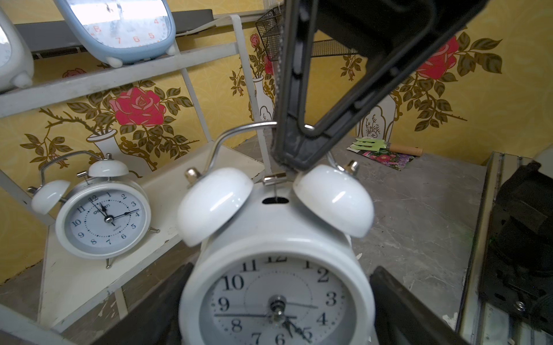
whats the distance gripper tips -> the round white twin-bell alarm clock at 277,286 0.027m
